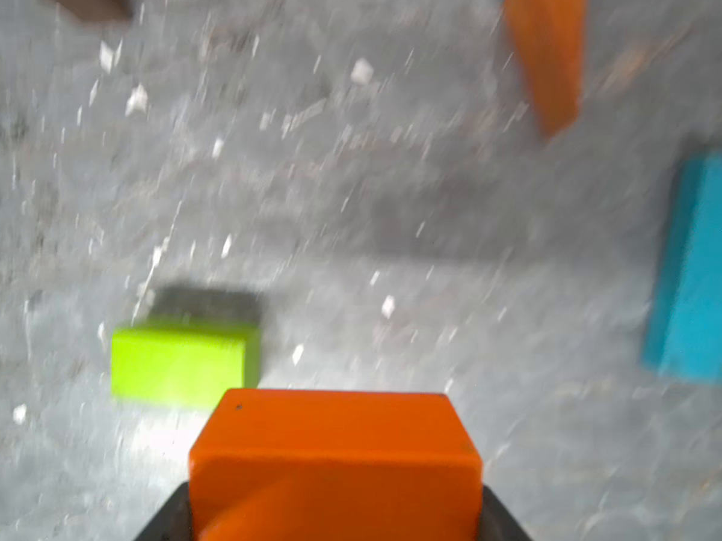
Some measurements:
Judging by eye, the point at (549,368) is 201 mm from the camera.
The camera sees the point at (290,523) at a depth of 85 mm.
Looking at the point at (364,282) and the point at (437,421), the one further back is the point at (364,282).
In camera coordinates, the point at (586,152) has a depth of 193 mm.
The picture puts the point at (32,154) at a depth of 199 mm.
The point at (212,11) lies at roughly 191 mm from the camera.
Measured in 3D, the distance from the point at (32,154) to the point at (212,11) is 114 mm.
